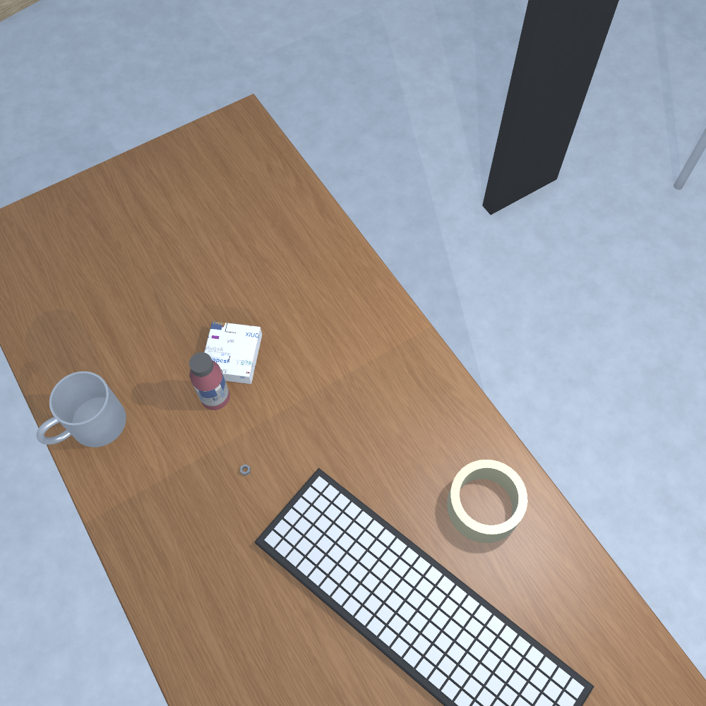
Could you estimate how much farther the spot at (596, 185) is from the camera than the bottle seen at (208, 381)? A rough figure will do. about 1.4 metres
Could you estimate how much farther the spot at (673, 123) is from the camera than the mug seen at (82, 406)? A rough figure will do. about 1.5 metres
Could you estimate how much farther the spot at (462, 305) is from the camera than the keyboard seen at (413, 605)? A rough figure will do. about 1.3 metres
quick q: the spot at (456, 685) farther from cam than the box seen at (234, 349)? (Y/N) N
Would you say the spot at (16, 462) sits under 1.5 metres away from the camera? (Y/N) N
